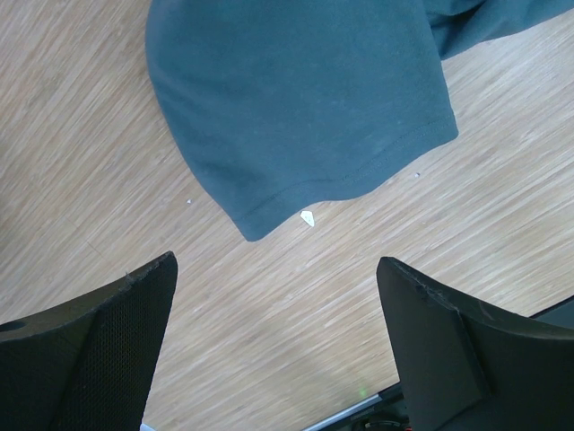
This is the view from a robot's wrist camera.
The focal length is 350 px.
L/R of the small white scrap at (307, 217) w.r.t. gripper = right
the shirt at (305, 99) left or right of hand = right
the shirt at (305, 99) depth from viewpoint = 219 millimetres
